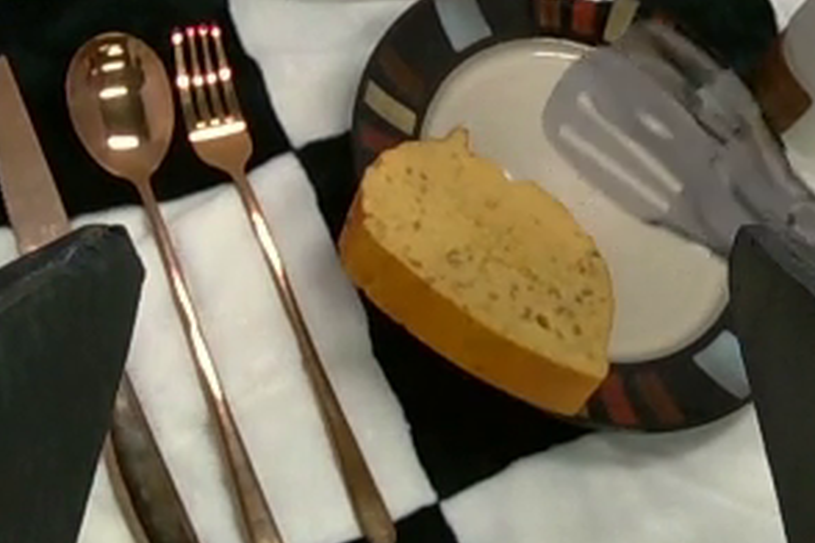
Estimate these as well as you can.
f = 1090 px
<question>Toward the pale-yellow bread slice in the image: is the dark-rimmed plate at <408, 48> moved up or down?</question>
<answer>down</answer>
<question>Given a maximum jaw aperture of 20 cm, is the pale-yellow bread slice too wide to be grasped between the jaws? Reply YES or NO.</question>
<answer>NO.</answer>
